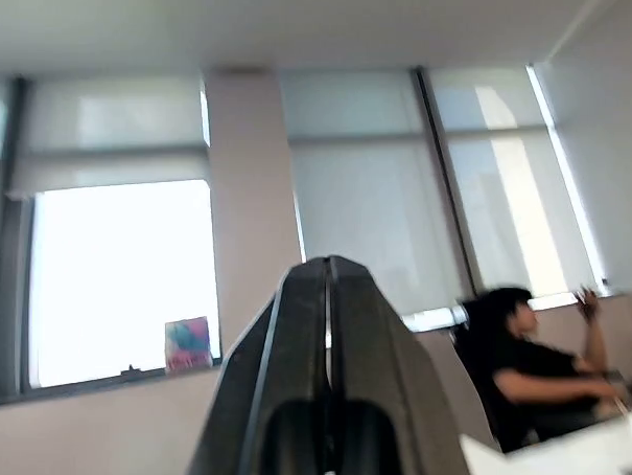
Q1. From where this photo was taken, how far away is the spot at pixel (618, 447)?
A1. 65.4 centimeters.

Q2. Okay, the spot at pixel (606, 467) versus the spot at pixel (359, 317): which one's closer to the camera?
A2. The spot at pixel (359, 317).

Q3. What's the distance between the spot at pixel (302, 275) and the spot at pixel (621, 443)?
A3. 101.9 centimeters.

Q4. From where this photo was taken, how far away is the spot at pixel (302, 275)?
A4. 7.7 centimeters.

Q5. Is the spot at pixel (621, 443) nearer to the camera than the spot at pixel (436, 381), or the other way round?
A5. The spot at pixel (436, 381).

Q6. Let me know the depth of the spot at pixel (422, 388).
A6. 5.9 centimeters.

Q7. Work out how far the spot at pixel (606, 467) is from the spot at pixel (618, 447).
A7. 10.5 centimeters.

